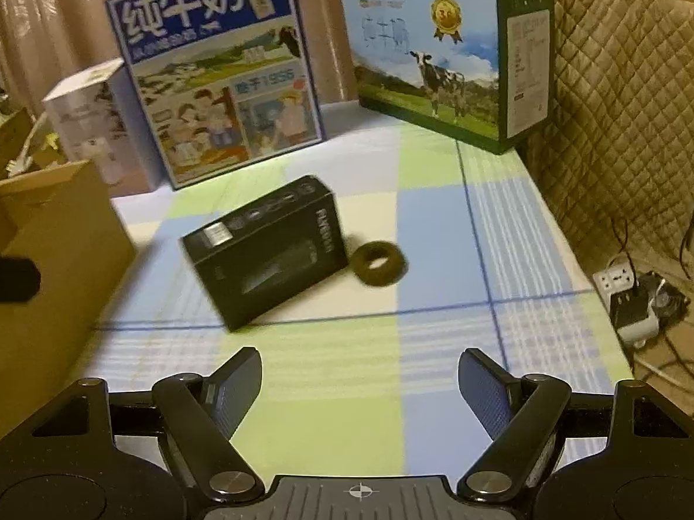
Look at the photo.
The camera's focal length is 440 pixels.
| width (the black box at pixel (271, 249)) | 12.3 centimetres |
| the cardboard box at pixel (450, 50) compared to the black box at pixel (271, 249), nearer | the black box |
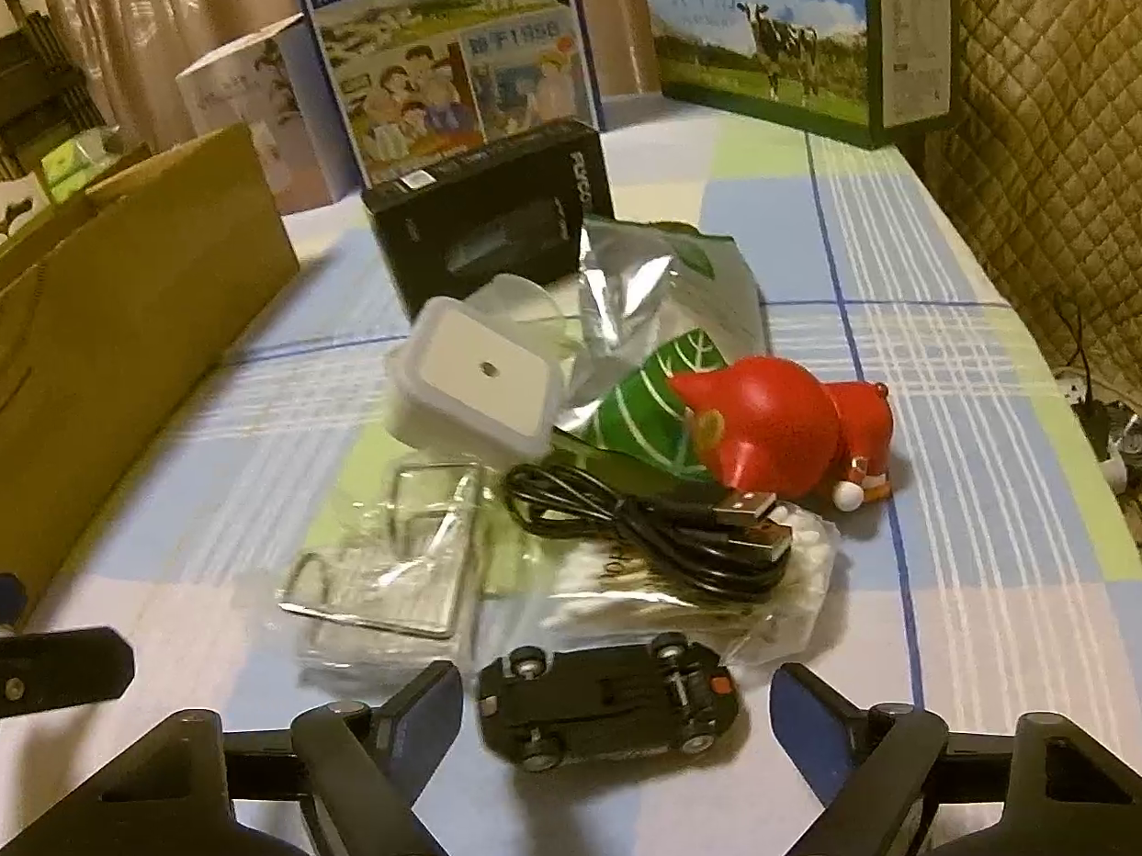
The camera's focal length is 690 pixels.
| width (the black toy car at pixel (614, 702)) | 2.9 centimetres |
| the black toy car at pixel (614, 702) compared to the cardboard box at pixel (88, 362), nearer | the black toy car |
